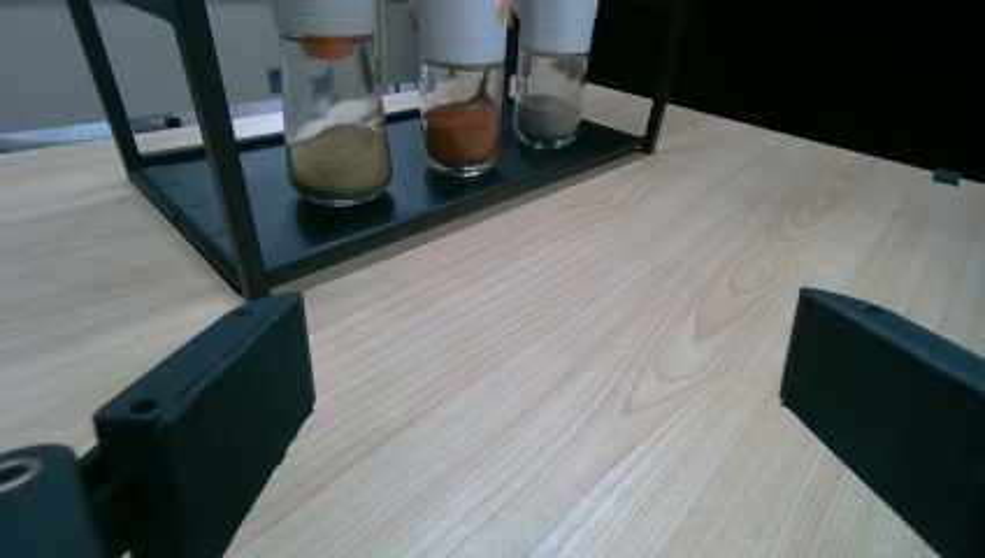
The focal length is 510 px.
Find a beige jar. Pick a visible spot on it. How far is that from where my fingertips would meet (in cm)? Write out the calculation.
Where the fingertips would meet: at (535, 313), depth: about 11.4 cm
Beige jar: at (340, 140), depth: about 31.6 cm
Ahead = object depth - fingertip depth = 31.6 - 11.4 = 20.2 cm
Right of the fingertips: about -10.5 cm
Down from the fingertips: about -9.5 cm
Total distance = sqrt(ahead^2 + right^2 + down^2) = sqrt(20.2^2 + (-10.5)^2 + (-9.5)^2) = 24.7 cm
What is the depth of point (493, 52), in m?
0.36
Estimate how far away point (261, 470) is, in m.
0.08
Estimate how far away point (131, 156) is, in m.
0.37
